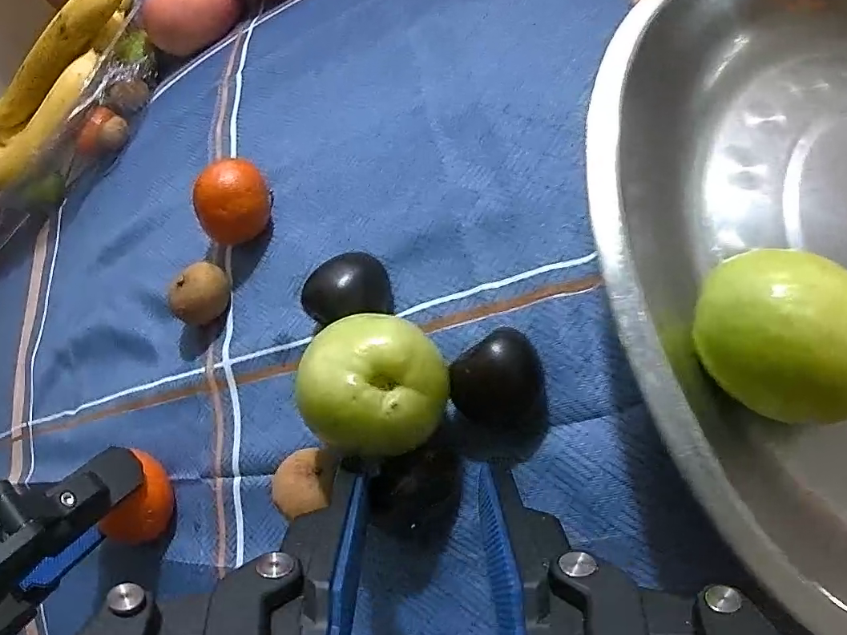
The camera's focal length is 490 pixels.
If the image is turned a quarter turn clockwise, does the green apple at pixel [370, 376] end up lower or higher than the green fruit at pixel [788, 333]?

Higher.

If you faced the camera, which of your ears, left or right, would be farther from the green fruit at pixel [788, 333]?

Right.

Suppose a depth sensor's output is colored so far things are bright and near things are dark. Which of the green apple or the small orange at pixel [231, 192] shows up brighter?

The small orange.

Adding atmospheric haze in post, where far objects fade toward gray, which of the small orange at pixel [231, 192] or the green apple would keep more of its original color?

The green apple.

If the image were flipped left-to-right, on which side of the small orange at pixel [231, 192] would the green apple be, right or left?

Left.

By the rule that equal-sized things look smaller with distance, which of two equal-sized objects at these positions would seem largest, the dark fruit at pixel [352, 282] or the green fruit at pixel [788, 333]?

The green fruit.

